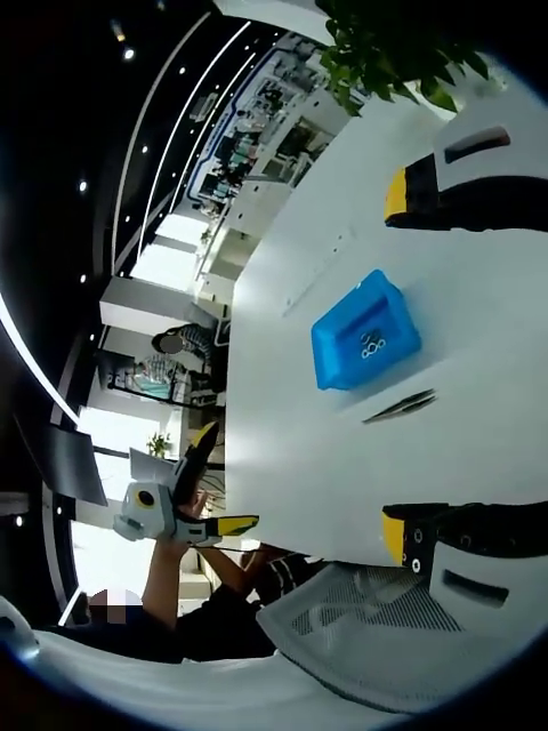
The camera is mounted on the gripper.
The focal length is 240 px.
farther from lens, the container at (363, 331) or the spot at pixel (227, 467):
the spot at pixel (227, 467)
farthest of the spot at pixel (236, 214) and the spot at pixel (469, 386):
the spot at pixel (236, 214)
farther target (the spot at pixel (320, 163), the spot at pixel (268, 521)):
the spot at pixel (320, 163)
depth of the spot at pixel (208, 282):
315 centimetres
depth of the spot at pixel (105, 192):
206 centimetres
